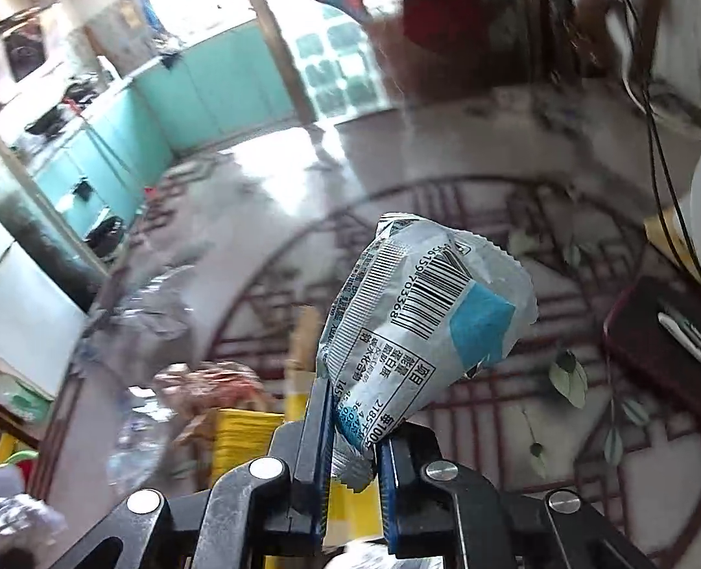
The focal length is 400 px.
nearer of point (683, 219) and point (621, 215): point (683, 219)
additional distance point (272, 295) beyond point (543, 282): 3 inches
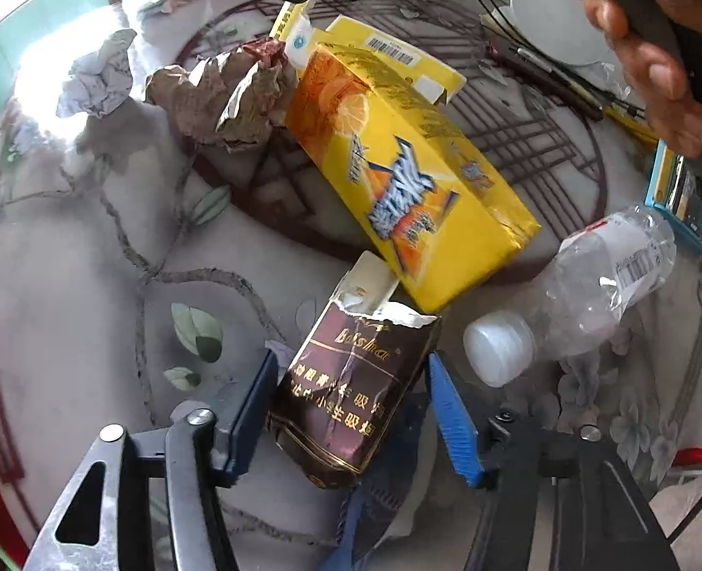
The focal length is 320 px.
nearer of point (245, 241) and the torn brown cigarette pack at (349, 395): the torn brown cigarette pack at (349, 395)
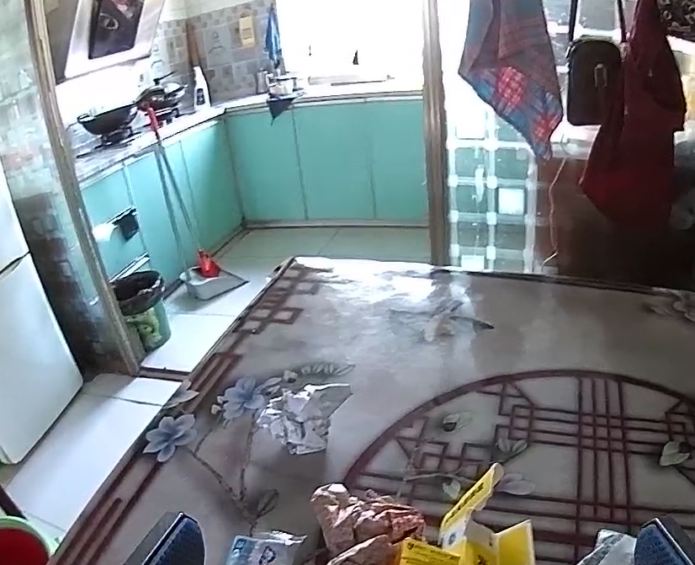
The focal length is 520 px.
nearer of point (470, 556) and the teal-cabinet kitchen at (327, 155): point (470, 556)
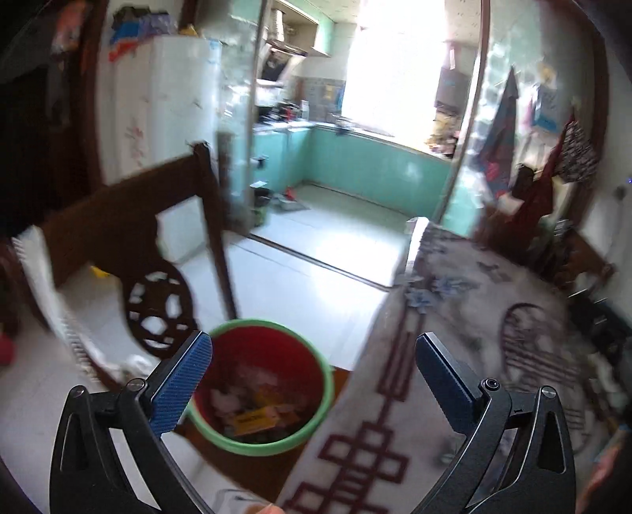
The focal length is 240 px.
nearer of the dark wooden chair at (130, 245) and the red bucket at (261, 386): the dark wooden chair
